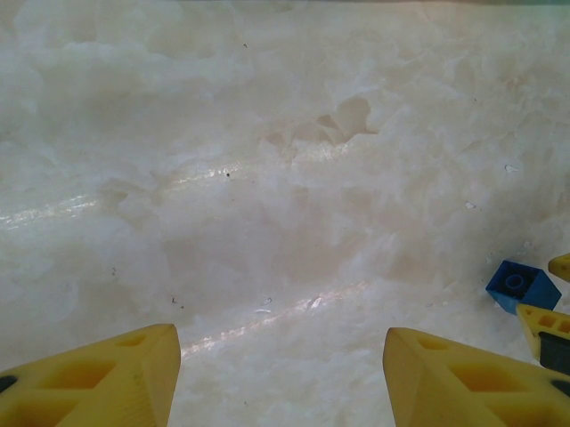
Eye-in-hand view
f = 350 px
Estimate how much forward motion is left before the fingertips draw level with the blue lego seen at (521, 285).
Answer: around 16.1 cm
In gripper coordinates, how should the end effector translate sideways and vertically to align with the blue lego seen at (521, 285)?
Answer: 19.5 cm to the right, then 10.2 cm down
